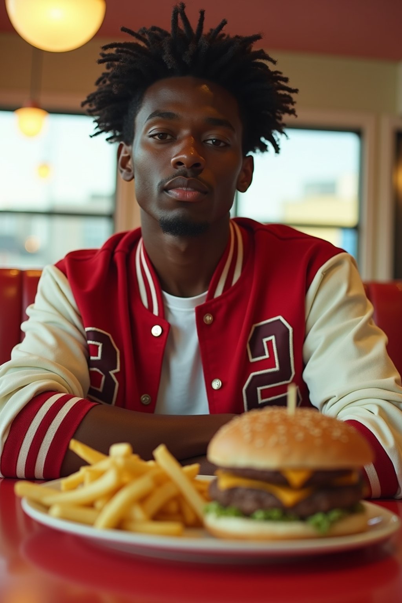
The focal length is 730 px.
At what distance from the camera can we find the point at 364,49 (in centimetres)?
633

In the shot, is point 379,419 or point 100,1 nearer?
point 379,419

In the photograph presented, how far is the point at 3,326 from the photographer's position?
81.3 inches

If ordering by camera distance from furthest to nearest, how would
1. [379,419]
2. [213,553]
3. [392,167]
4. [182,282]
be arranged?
1. [392,167]
2. [182,282]
3. [379,419]
4. [213,553]

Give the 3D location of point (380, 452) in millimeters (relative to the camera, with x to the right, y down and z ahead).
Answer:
(300, 252, 1219)

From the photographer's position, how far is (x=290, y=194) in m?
6.59

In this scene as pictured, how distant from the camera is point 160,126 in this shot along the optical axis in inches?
68.9

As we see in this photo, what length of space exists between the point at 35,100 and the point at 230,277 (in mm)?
4548

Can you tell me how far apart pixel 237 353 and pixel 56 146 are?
5.08 m

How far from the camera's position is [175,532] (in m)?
0.69

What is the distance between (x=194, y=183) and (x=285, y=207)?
5.02 metres

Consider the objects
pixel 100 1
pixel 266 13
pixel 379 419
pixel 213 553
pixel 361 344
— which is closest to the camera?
pixel 213 553

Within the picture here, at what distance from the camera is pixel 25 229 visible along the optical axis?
642 cm

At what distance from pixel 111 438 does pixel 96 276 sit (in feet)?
1.93

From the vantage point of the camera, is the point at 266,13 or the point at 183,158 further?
the point at 266,13

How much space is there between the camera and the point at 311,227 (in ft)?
21.8

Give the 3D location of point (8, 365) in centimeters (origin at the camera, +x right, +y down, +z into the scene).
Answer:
(-39, 13, 148)

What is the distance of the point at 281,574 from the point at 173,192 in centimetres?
115

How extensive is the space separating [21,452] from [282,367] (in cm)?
65

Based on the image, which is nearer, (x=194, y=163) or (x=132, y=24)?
(x=194, y=163)

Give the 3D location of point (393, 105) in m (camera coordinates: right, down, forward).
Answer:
(1.77, -1.81, 6.72)

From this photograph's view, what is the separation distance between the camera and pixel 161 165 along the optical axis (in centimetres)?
173

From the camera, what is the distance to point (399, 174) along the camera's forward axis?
6.77m
